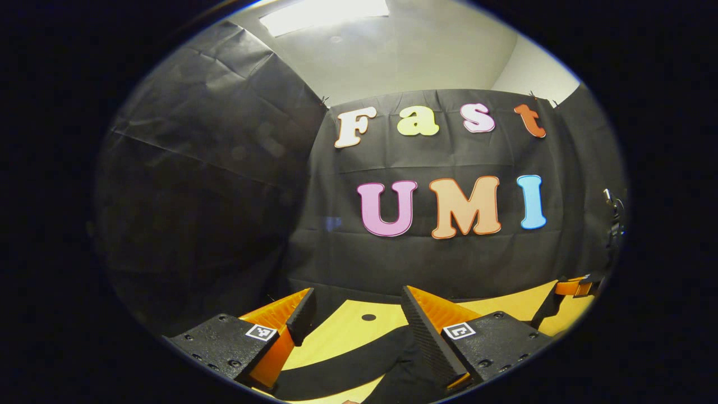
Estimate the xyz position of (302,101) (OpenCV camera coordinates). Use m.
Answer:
(-0.329, -0.677, 0.833)

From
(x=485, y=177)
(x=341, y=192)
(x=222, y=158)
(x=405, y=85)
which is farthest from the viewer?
(x=405, y=85)

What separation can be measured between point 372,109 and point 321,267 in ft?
3.76

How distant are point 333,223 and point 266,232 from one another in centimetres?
37.2

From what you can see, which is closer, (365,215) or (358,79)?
(365,215)

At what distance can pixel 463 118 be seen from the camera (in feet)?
2.38

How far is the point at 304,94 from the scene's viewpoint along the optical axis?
2.740ft

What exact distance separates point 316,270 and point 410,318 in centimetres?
92.2

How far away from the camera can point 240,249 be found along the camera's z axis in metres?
0.56

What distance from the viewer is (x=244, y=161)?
1.837 feet

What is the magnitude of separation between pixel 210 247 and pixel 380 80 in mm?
2159

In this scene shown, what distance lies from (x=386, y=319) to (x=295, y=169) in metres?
0.92

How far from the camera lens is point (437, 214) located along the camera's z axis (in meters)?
0.74

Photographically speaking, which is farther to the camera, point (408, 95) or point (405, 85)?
point (405, 85)

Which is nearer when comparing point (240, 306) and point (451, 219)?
point (240, 306)

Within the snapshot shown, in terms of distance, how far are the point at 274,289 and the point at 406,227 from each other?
0.77m

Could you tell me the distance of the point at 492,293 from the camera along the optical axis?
1.912ft

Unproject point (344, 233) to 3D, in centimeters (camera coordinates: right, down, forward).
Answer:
(-7.4, 17.6, 91.6)

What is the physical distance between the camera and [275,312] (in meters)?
0.09

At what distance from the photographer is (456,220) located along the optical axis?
0.70 m

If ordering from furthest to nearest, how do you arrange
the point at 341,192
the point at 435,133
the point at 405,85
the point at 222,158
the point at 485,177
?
1. the point at 405,85
2. the point at 341,192
3. the point at 435,133
4. the point at 485,177
5. the point at 222,158

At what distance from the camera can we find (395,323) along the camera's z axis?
474 millimetres

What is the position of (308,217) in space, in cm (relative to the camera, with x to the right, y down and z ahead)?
(-29.2, 8.9, 100.4)
